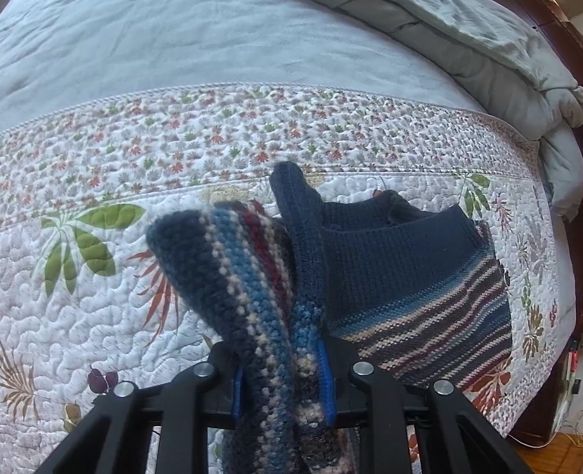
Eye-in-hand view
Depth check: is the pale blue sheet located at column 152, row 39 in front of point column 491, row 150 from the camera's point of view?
Yes.
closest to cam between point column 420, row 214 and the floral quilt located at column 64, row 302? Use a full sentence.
In the depth comparison of point column 420, row 214 and the floral quilt located at column 64, row 302, the closer one is the floral quilt located at column 64, row 302.
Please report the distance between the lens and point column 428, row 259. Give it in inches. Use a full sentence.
Seen from the camera, point column 428, row 259 lies at a depth of 12 in.
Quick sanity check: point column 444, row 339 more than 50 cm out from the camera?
No.
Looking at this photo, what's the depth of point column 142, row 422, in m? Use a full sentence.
In camera coordinates, point column 142, row 422 has a depth of 0.06 m.
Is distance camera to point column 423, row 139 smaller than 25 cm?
No.
